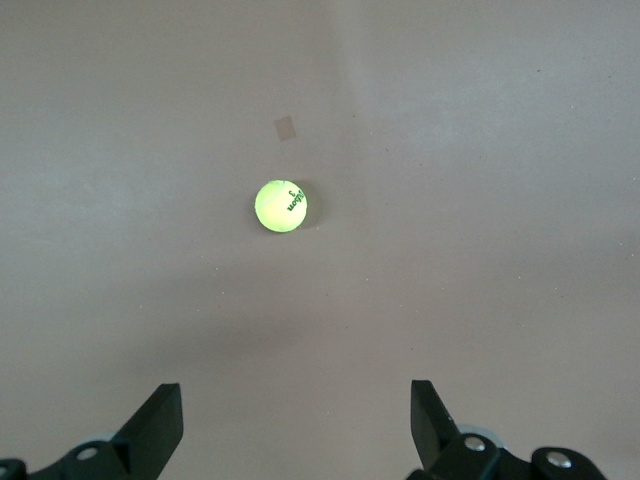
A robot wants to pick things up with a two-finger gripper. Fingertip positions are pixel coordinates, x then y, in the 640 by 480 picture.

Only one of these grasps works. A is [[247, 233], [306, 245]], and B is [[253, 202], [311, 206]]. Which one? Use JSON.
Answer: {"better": "B", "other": "misses"}

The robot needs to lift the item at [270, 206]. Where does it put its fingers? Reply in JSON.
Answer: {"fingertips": [[270, 174], [294, 236]]}

